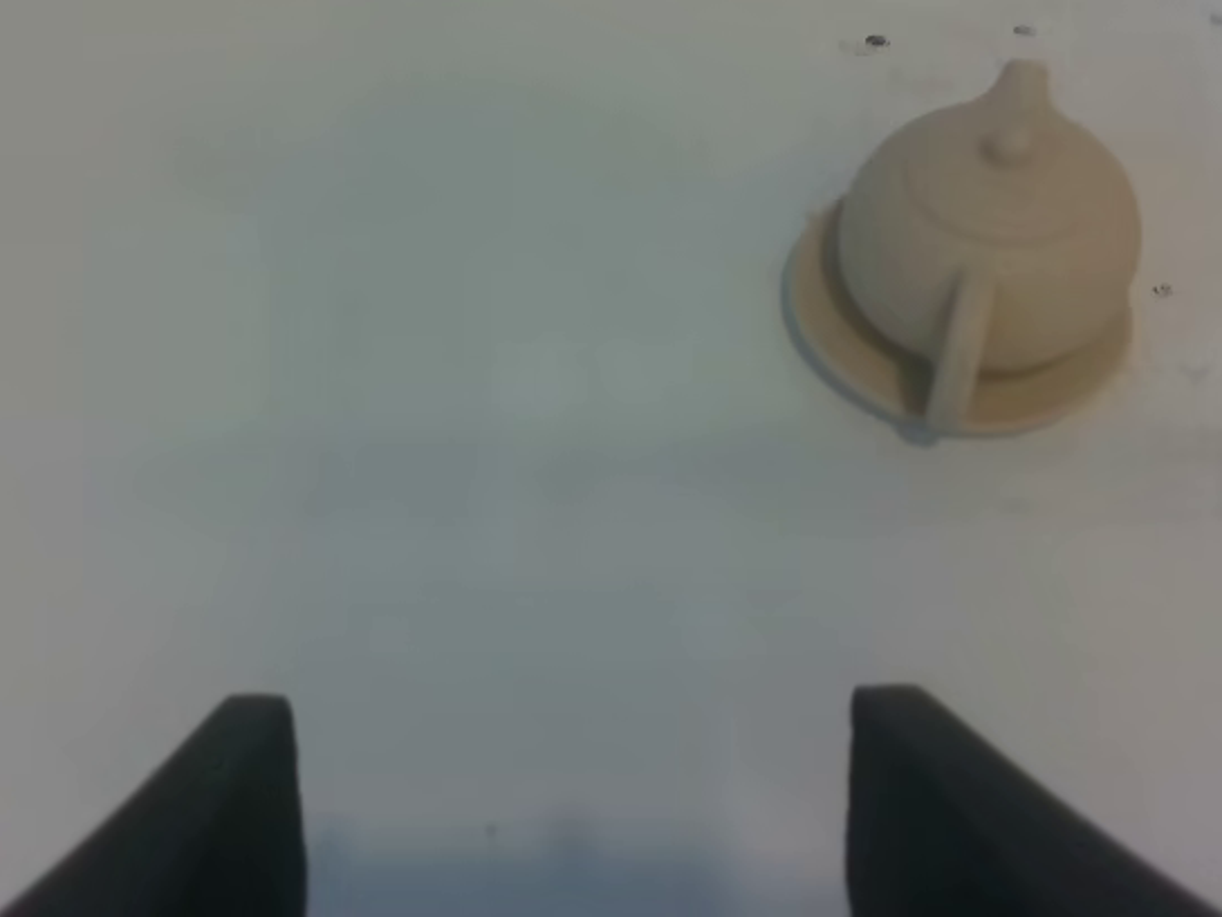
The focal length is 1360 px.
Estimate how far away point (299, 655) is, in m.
0.383
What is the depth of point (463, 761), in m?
0.367
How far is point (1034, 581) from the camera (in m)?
0.402
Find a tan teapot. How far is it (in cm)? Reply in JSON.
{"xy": [985, 245], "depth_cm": 39.5}
